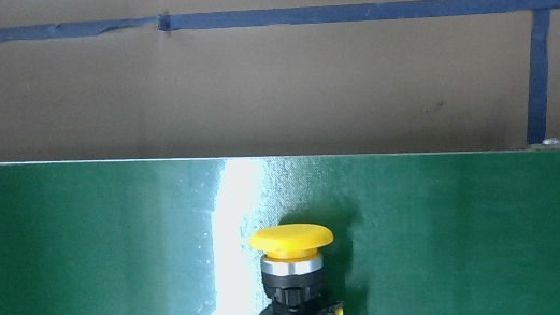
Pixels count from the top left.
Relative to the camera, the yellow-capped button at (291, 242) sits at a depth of 8.9 in.
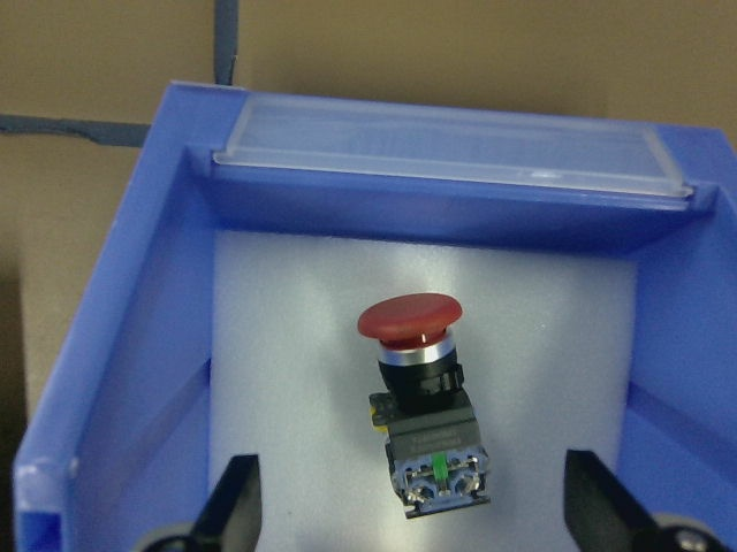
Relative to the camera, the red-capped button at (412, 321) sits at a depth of 7.4 in.
